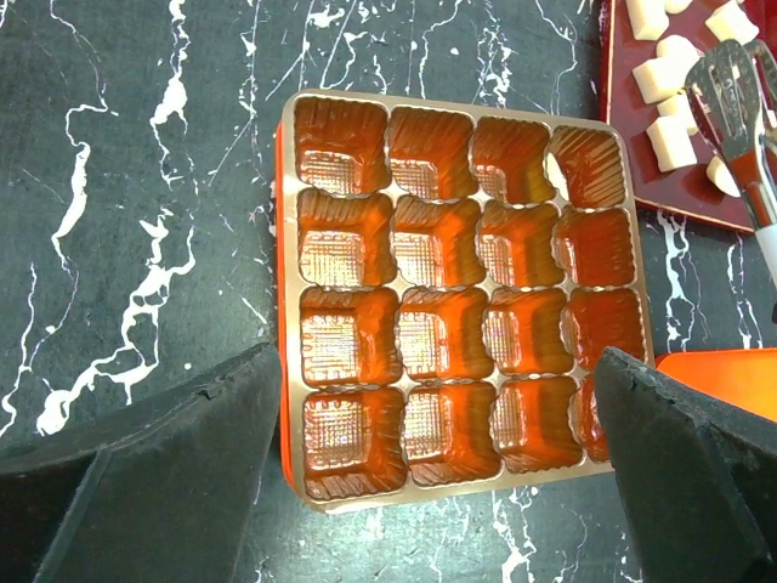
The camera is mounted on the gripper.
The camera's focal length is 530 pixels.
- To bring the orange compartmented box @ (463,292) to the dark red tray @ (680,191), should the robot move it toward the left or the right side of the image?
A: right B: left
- A
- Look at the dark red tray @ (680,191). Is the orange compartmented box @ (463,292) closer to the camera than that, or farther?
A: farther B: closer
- B
